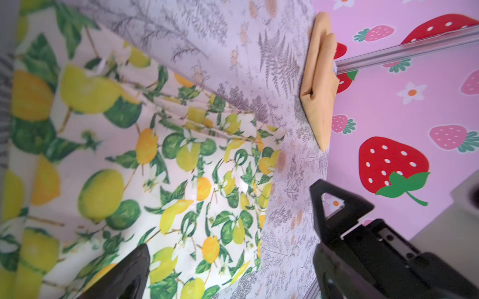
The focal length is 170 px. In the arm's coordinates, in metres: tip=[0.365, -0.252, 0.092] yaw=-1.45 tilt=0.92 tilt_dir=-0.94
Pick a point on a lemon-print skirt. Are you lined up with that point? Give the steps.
Lemon-print skirt: at (138, 162)
Going straight down, the gripper lands at: (179, 219)
Gap right in the image ≈ -0.030 m
Gap up in the image ≈ 0.046 m
Image right, in the arm's axes = (cos(yaw), sin(yaw)) = (cos(-1.45), sin(-1.45)) = (0.121, -0.993)
Image up, in the arm's axes = (-sin(yaw), cos(yaw)) = (0.993, 0.121)
Move = gap right × image right + gap up × image up = -0.030 × (0.121, -0.993) + 0.046 × (0.993, 0.121) = (0.042, 0.035) m
New position = tip + move = (0.365, -0.252) + (0.042, 0.035) = (0.407, -0.217) m
Distance to move = √(0.042² + 0.035²) = 0.055 m
Lined up (within 0.02 m)? 0.055 ≥ 0.02, so no
